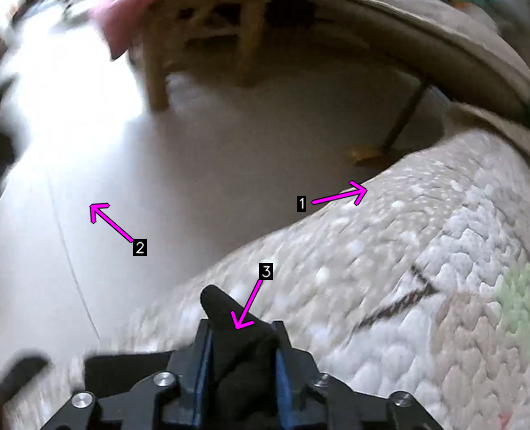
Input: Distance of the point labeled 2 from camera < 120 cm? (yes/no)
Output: yes
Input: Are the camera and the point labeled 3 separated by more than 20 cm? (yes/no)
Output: no
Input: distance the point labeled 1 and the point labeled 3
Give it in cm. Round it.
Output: 16 cm
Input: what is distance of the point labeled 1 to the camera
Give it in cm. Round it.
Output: 21 cm
